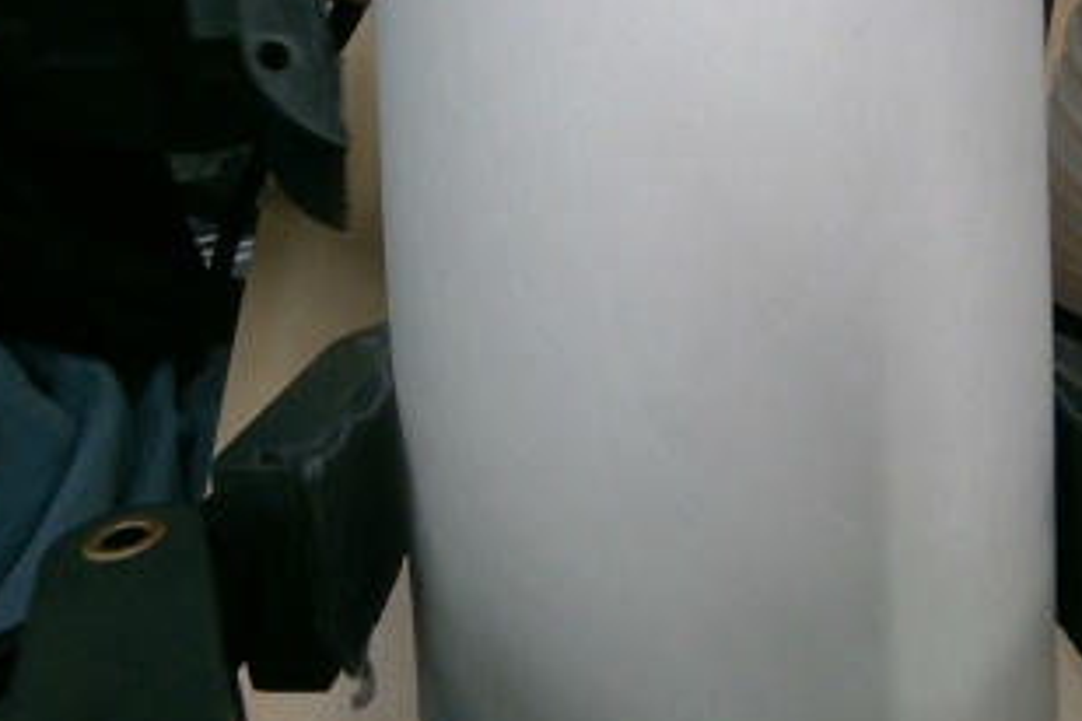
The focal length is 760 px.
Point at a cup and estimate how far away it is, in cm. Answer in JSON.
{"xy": [716, 309], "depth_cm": 5.9}
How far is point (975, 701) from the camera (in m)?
0.066
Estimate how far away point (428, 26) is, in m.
0.065
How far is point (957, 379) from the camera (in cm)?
6.4
